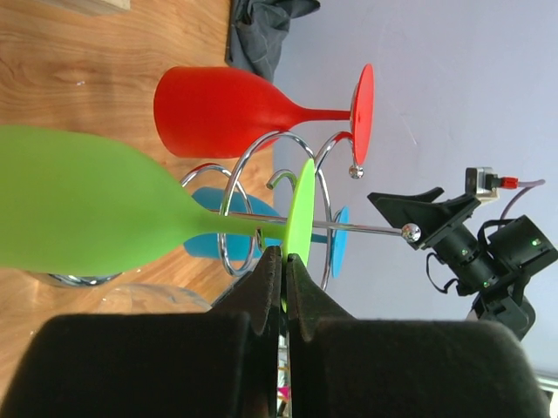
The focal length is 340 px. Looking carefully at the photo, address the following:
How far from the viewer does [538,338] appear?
798 millimetres

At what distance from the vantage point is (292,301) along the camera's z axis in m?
0.09

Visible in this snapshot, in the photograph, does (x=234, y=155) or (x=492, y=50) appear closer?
(x=234, y=155)

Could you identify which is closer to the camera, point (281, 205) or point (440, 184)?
point (440, 184)

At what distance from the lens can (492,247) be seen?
47.0 centimetres

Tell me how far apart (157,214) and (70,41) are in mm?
247

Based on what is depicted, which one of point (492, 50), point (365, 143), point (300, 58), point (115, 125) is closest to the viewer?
point (365, 143)

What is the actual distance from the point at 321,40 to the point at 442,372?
2.813 ft

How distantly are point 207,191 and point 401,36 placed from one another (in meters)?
0.60

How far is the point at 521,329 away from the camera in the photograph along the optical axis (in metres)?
0.47

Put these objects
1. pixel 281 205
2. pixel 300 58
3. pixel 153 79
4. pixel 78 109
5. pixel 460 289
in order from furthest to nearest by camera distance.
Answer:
pixel 281 205
pixel 300 58
pixel 460 289
pixel 153 79
pixel 78 109

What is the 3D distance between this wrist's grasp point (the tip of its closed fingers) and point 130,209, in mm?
74

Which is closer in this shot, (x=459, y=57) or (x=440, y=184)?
(x=459, y=57)

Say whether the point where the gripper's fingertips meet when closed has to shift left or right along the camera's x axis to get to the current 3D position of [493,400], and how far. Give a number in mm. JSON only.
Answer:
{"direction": "right", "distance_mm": 19}

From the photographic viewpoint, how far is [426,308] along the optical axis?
876mm

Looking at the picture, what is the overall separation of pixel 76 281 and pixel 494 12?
0.84 metres

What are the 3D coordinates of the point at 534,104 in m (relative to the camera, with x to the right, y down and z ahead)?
(0.511, -0.221, 0.689)

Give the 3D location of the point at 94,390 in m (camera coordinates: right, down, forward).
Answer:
(-0.017, 0.016, 0.030)

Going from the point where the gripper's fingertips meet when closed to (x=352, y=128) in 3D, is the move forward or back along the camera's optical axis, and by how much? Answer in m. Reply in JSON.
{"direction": "forward", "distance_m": 0.093}

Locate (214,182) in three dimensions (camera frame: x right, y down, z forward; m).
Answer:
(-0.118, -0.050, 0.573)

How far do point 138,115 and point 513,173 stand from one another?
0.75 meters

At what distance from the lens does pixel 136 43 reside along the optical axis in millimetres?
379

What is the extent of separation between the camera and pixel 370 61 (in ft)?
2.50

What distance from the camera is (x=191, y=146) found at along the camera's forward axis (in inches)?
11.30

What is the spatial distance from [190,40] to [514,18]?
24.78 inches

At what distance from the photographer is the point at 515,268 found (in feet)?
1.50

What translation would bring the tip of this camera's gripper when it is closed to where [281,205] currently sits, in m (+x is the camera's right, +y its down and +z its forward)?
(-0.008, -0.037, 0.771)
